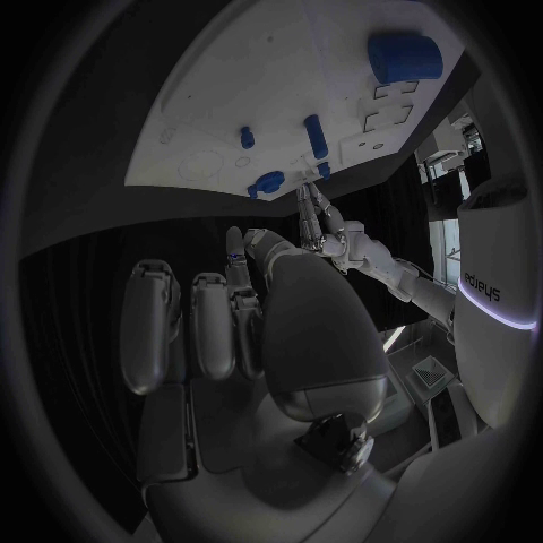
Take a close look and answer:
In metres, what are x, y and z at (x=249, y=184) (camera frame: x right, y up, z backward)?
(-0.035, 0.138, -0.288)

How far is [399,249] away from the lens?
1098 mm

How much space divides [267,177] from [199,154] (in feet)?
0.472

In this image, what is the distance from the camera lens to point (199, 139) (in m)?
0.129

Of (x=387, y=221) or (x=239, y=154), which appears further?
(x=387, y=221)

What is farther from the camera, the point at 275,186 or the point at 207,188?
the point at 275,186

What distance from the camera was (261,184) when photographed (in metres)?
0.279

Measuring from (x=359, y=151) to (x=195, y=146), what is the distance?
0.947 feet

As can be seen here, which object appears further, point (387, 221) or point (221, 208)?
point (387, 221)

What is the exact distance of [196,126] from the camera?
3.85 inches

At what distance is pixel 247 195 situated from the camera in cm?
33.8

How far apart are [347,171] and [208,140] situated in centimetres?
38.3

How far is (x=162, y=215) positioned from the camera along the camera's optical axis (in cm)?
25.9

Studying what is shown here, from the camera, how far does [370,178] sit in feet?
1.547

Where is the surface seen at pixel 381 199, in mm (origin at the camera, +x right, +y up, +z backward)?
(1037, 513, -1090)

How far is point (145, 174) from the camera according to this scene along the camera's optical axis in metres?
0.133
